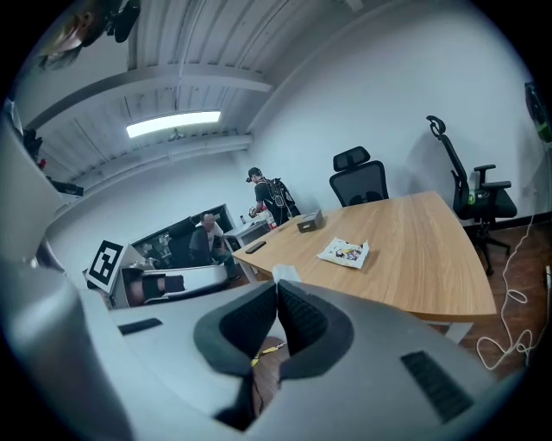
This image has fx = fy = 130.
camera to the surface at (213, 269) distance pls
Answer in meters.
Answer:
I'd estimate 0.15m.
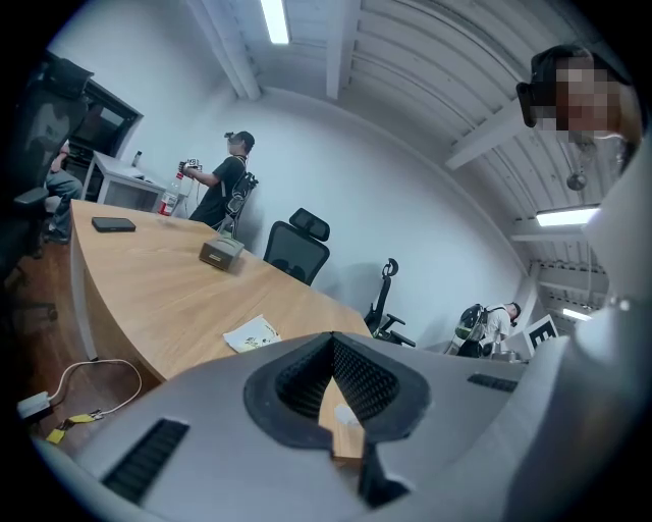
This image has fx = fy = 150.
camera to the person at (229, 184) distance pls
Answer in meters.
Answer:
I'd estimate 1.09m.
